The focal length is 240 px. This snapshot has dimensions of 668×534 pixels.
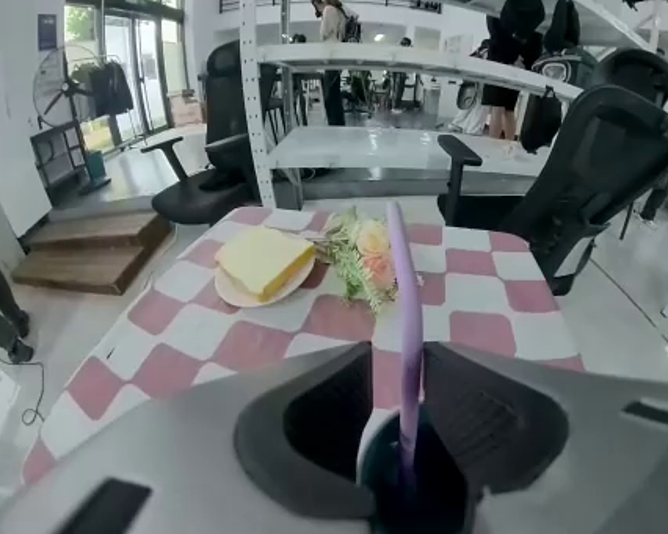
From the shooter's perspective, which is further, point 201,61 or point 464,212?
point 201,61

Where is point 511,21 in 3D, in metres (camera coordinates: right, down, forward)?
(0.542, -0.815, 0.372)

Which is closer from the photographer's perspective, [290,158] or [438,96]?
[290,158]

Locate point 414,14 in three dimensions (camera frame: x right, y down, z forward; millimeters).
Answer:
(1414, -5468, 3175)

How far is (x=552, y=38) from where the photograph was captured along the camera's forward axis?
0.352 meters

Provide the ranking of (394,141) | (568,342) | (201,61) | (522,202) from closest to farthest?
(568,342) < (522,202) < (394,141) < (201,61)

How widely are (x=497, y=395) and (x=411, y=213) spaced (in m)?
1.440

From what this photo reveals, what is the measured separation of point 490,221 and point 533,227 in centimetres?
34.8

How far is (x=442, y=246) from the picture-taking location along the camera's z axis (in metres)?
0.373

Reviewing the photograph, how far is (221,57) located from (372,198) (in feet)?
4.052

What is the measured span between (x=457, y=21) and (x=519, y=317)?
651.1 cm

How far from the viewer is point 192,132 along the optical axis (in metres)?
3.499

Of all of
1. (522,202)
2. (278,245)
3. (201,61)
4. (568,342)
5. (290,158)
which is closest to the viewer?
(568,342)

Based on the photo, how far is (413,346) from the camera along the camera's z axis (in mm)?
95

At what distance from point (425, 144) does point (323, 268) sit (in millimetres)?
886

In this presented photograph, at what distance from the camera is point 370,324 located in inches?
11.11

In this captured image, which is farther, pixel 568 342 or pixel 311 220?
pixel 311 220

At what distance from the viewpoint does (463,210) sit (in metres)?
0.856

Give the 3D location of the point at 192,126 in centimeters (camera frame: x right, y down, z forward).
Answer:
(-294.8, -261.0, 402.5)

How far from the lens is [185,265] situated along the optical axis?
0.395m

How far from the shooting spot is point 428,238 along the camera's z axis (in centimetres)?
39.2

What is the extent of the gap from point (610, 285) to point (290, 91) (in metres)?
2.320

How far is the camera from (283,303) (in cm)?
32.2
